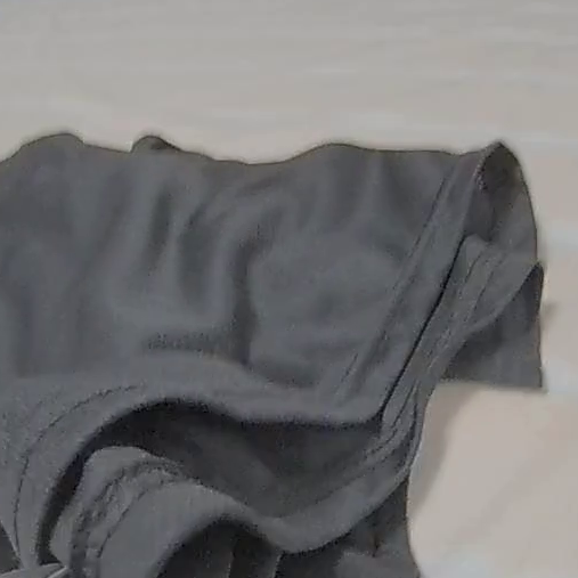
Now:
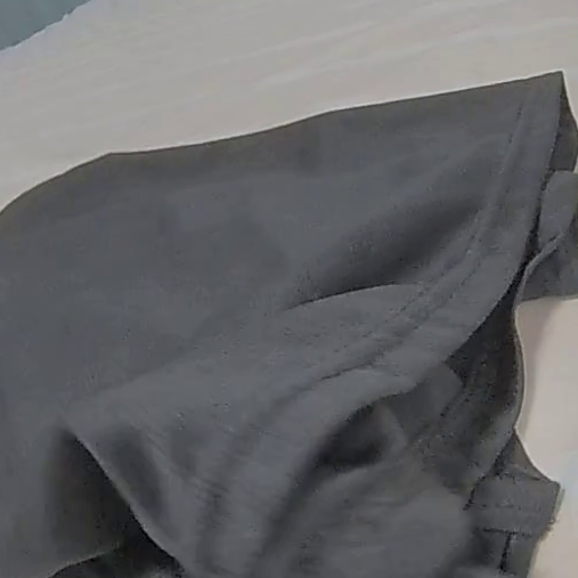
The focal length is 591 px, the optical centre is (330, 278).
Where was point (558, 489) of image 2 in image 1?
out of view
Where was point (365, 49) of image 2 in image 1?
[413, 60]
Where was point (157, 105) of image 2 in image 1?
[202, 65]
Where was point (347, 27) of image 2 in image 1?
[404, 30]
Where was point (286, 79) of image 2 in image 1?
[328, 72]
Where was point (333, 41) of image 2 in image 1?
[386, 42]
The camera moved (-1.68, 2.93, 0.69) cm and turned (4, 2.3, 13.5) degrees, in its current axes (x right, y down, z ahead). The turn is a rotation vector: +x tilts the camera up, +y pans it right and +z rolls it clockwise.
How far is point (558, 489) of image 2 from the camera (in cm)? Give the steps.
In image 1: out of view, so can't triangulate
Depth by eye ≈ 13.2 cm
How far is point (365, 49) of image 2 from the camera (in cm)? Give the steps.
In image 1: (413, 60)
Lens distortion: too large to triangulate
Depth by eye ≈ 40.1 cm
